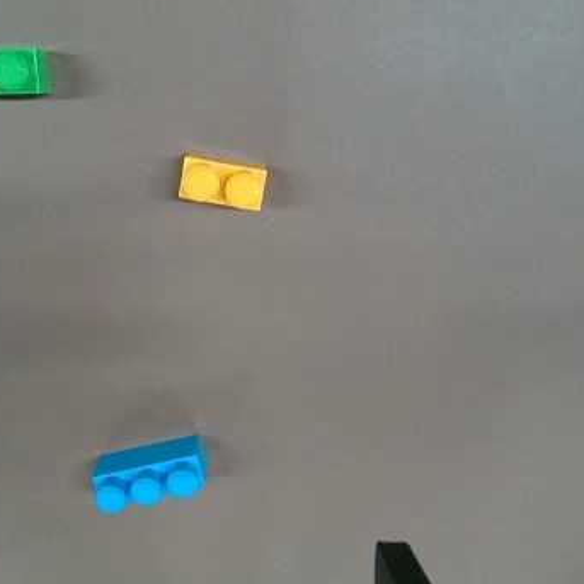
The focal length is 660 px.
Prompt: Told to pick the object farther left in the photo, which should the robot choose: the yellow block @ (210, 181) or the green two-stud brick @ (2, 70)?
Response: the green two-stud brick

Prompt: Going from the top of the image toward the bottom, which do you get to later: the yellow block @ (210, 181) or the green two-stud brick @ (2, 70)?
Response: the yellow block

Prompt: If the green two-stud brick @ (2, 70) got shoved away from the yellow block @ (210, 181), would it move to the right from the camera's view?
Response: no

